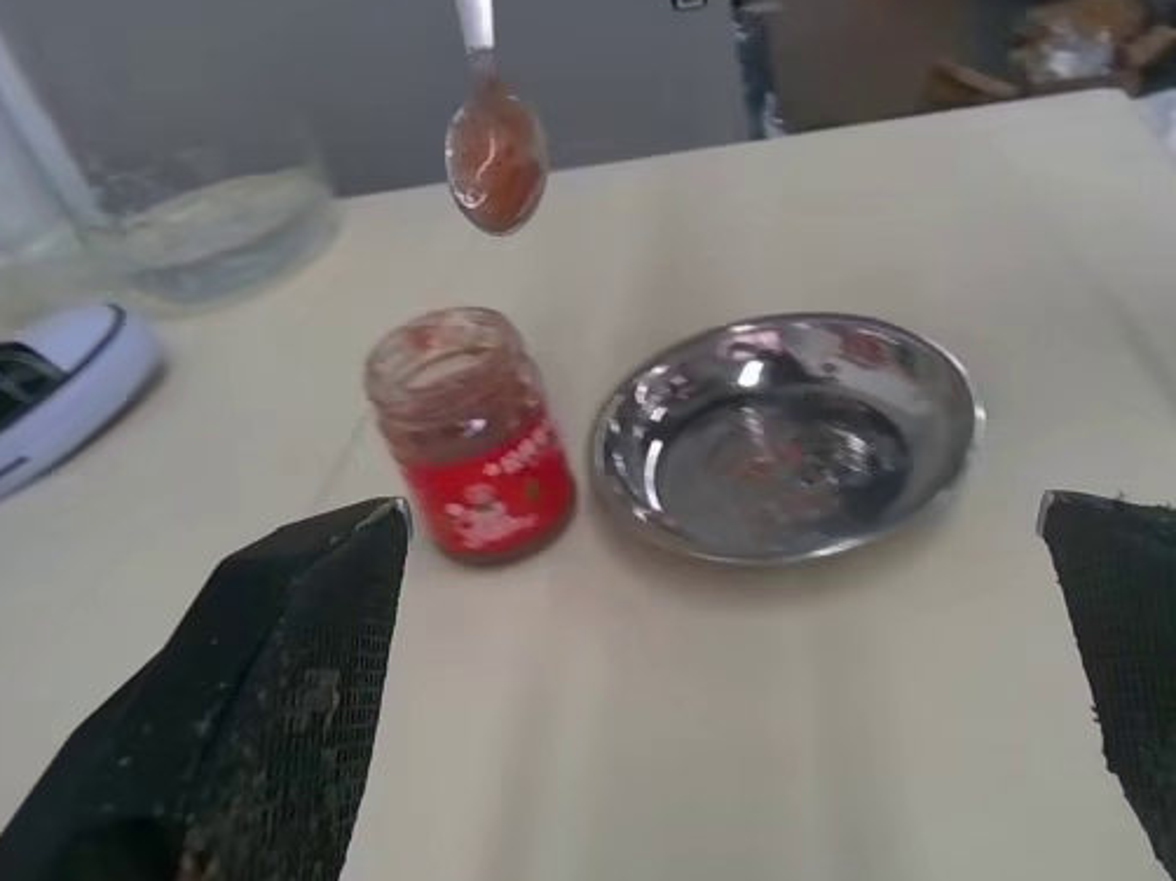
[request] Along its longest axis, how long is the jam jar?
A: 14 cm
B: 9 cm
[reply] B: 9 cm
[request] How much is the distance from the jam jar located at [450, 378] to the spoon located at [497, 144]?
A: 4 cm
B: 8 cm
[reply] B: 8 cm
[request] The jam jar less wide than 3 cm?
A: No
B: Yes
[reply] A: No
